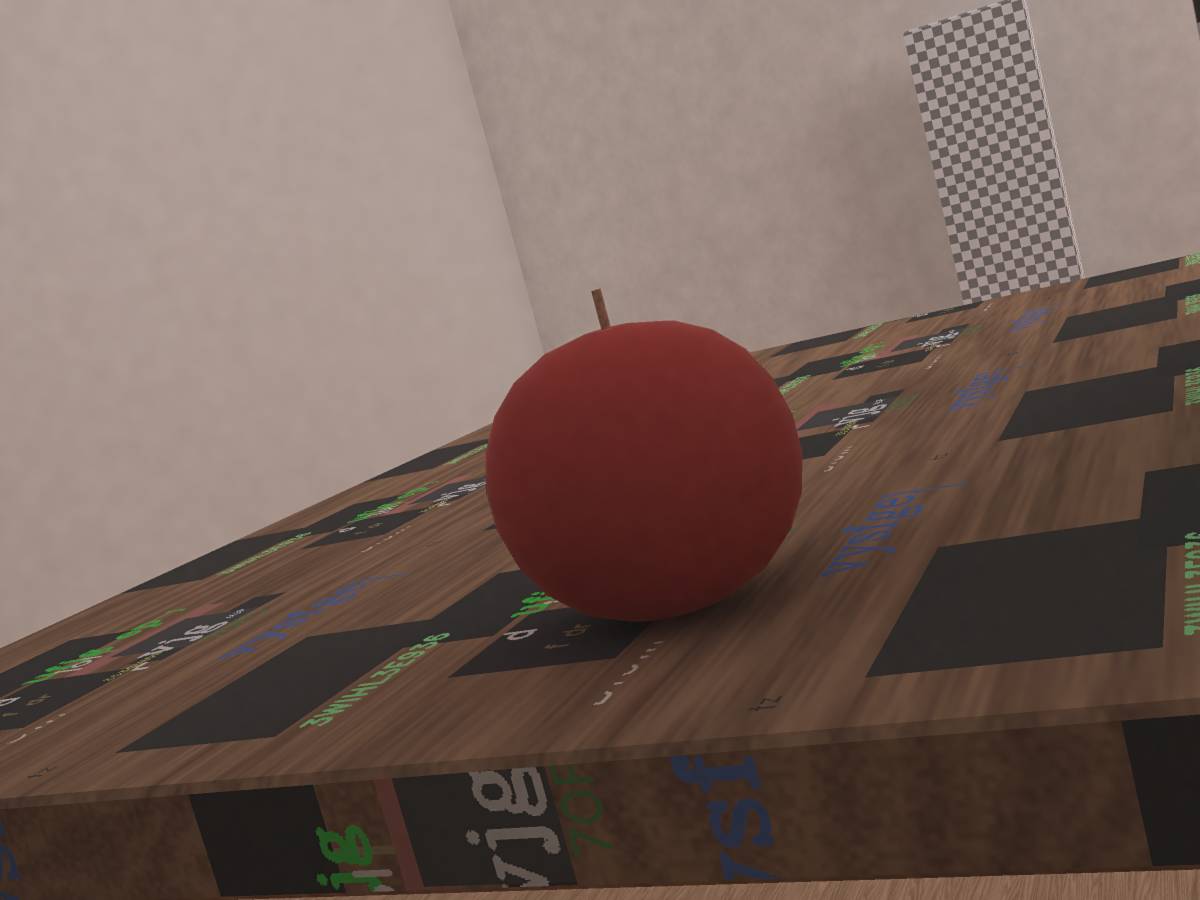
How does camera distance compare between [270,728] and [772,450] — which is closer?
[772,450]

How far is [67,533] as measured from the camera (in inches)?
118.78

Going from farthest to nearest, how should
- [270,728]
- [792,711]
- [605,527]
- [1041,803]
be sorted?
1. [270,728]
2. [605,527]
3. [792,711]
4. [1041,803]

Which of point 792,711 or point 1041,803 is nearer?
point 1041,803

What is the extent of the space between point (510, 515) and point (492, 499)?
0.010 m

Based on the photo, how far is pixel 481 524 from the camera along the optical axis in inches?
21.47

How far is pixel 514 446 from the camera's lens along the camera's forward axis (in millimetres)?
315

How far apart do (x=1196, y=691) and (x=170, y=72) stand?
3.498 metres

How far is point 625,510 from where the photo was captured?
300 millimetres

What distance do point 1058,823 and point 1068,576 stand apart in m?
0.076

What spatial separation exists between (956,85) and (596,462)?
2925 mm

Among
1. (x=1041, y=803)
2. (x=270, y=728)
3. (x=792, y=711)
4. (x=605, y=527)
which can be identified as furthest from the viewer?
(x=270, y=728)

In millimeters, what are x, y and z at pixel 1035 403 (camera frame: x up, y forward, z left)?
(17, 488, -161)

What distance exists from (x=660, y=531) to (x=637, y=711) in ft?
0.149

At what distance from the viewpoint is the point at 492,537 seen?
20.08 inches

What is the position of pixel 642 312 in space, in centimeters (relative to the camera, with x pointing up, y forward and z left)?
(41.6, 398.1, -12.8)

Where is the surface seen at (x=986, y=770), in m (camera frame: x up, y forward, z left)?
(-0.055, 0.226, -0.066)

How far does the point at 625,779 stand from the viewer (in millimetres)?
256

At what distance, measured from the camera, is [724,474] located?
11.93 inches

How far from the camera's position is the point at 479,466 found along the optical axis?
731 mm

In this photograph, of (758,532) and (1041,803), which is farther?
(758,532)

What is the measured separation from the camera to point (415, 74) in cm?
398.2

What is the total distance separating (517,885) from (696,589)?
8.1 centimetres
